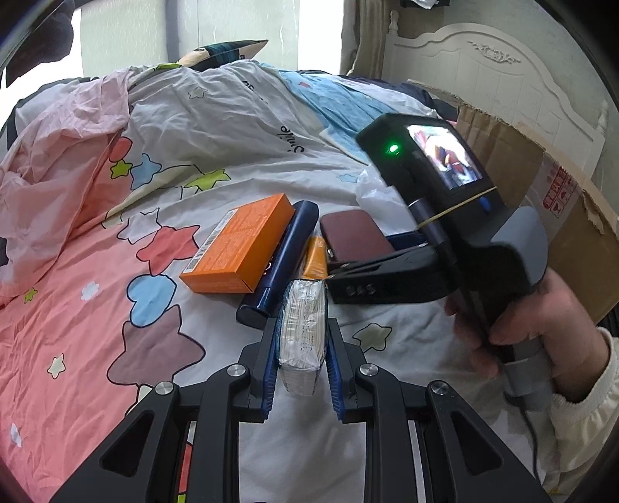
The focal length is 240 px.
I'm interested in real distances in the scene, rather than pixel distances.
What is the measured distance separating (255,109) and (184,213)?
0.217 m

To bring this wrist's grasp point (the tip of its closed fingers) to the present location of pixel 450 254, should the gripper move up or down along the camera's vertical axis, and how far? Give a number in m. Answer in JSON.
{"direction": "up", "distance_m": 0.040}

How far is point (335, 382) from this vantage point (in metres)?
0.076

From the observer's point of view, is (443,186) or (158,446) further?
(443,186)

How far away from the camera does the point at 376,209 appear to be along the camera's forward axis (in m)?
0.260

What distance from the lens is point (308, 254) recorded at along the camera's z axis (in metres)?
0.209

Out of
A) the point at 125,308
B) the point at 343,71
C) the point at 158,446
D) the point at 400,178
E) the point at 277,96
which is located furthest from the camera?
the point at 343,71

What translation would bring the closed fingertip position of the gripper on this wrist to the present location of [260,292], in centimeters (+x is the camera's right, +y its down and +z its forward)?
(-2.8, -1.5, 3.7)

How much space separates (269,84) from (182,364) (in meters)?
0.507

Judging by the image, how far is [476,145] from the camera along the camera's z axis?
0.153 metres

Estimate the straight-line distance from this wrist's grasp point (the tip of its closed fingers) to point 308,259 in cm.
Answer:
8.3

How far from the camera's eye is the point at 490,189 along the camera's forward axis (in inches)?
3.92

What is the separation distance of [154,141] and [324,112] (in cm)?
34.9

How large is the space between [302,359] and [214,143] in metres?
0.350

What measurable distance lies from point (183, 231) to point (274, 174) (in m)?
0.162

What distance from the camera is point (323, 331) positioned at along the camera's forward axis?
9.6cm

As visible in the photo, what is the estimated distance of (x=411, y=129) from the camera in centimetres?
9.7

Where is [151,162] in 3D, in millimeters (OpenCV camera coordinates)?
(-230, -159, 290)

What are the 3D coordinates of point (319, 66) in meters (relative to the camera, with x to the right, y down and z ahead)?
(0.117, -1.222, 1.084)

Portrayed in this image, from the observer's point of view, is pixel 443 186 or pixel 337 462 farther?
pixel 337 462

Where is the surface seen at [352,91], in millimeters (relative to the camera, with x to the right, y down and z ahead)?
(142, -475, 515)

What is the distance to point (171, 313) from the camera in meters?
0.187

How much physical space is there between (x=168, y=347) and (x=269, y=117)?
0.376 meters

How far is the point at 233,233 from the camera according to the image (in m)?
0.198

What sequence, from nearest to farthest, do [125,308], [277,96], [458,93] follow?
[125,308], [277,96], [458,93]

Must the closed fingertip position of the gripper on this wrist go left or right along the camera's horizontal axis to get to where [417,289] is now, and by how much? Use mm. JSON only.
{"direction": "right", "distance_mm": 57}

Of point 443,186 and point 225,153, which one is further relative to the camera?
point 225,153
